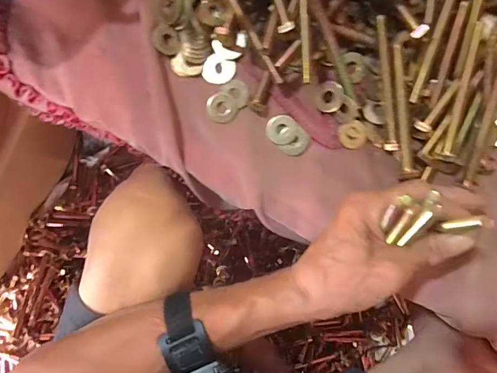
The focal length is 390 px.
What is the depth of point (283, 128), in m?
0.33
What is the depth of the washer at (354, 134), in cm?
32.9
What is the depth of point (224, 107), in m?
0.33
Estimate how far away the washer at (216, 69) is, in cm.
32.8
